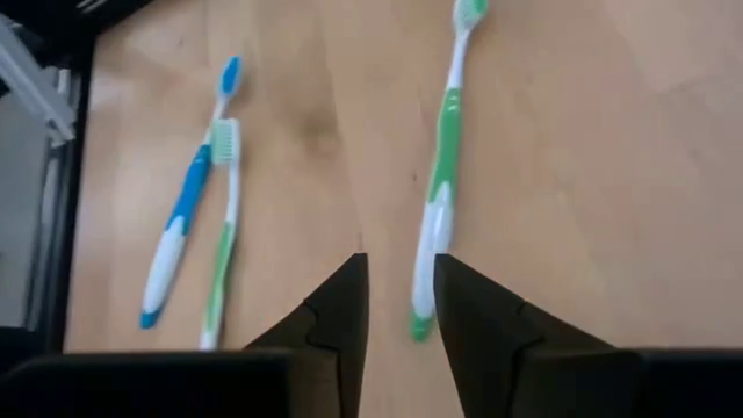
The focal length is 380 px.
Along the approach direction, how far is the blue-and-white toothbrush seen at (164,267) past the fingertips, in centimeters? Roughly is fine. about 11 cm
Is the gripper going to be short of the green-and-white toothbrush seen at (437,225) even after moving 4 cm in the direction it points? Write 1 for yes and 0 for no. 1
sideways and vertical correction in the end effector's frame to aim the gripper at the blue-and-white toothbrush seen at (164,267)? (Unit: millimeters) 139 mm left, 63 mm down
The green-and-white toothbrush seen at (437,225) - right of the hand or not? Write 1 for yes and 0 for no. 1
